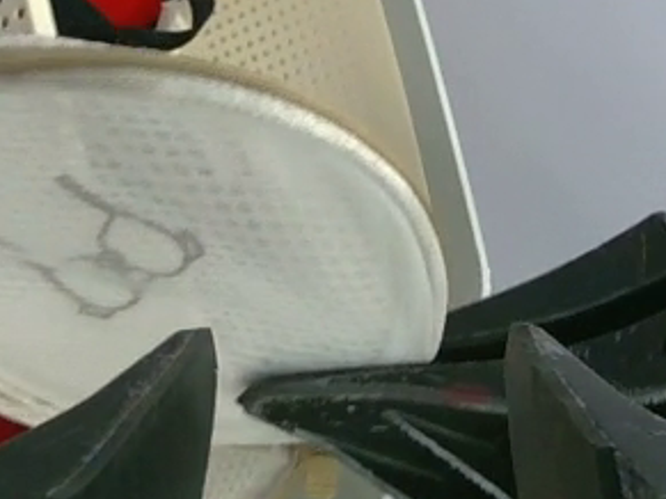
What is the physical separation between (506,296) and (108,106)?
0.123 metres

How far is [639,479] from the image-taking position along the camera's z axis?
82mm

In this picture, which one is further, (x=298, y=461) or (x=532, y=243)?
(x=532, y=243)

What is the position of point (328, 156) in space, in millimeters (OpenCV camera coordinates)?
(-1, -19, 182)

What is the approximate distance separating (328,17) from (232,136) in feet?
1.377

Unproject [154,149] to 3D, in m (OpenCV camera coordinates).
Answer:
(-0.037, -0.021, 0.185)

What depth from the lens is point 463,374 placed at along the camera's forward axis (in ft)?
0.761

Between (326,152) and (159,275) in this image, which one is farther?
(159,275)

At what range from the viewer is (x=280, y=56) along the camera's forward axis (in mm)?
602

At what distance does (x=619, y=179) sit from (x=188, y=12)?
1.191 feet

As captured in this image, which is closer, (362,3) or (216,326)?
(216,326)

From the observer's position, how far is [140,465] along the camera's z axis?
0.326ft

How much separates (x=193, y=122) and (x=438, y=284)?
73 mm

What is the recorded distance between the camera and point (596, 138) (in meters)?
0.681

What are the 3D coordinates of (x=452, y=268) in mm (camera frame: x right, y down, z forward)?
(72, 11, 537)

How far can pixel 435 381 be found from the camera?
0.760 feet

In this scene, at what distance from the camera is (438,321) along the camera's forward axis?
0.225 meters

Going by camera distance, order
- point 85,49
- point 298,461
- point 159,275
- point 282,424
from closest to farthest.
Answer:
1. point 85,49
2. point 159,275
3. point 282,424
4. point 298,461

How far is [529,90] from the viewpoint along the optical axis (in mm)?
682

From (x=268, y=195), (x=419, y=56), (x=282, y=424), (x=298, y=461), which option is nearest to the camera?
(x=268, y=195)

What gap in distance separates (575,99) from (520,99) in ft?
0.137

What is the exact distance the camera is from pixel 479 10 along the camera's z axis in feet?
2.173

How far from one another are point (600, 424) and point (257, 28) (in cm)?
54.4
